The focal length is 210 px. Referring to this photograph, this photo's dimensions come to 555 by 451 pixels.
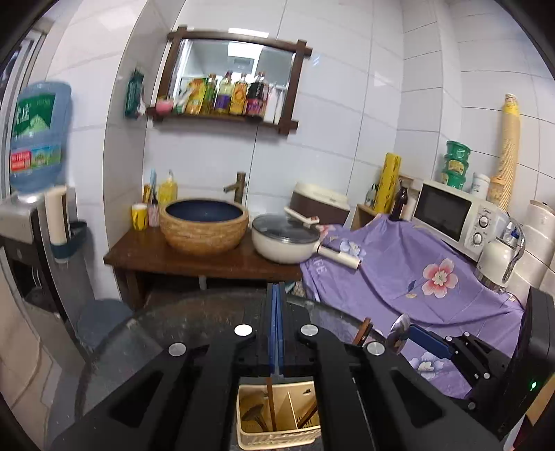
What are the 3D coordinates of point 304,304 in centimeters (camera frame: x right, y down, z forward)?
(8.4, 22.0, 63.0)

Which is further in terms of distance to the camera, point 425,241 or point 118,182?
point 425,241

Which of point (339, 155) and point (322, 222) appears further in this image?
point (339, 155)

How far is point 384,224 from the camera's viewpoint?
1025mm

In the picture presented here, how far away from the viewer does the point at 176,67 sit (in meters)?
0.76

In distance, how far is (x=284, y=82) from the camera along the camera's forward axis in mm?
926

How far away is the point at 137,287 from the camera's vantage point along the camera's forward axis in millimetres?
715

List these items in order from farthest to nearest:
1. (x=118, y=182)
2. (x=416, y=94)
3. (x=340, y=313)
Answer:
1. (x=416, y=94)
2. (x=118, y=182)
3. (x=340, y=313)

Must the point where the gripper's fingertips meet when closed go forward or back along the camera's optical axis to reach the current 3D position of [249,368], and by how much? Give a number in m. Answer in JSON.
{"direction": "back", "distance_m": 0.065}

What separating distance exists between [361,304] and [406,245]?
1.201 ft

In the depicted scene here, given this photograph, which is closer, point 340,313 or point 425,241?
point 340,313

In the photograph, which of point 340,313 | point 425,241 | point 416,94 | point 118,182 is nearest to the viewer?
point 340,313

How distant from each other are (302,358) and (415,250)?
959 millimetres

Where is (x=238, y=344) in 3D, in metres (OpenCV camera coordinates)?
(-0.014, 0.042, 0.071)

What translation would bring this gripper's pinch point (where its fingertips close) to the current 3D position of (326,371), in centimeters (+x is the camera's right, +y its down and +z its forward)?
(1.6, 1.0, -7.3)

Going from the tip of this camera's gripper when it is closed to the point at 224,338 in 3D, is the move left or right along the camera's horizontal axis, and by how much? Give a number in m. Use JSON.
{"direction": "left", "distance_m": 0.020}

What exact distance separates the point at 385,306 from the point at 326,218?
0.49 metres

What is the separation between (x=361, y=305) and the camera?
74.3 centimetres

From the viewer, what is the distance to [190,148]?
0.97 meters

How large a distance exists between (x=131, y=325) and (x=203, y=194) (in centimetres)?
80.0

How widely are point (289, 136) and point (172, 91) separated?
685 mm

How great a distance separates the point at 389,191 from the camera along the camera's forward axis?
3.544 feet

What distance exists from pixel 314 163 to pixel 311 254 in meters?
0.56

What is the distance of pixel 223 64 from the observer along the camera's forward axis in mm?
819

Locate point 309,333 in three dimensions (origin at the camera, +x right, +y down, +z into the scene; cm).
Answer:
(1.3, 4.0, 7.7)

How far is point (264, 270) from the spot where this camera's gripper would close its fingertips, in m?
0.66

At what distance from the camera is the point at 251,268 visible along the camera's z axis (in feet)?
2.55
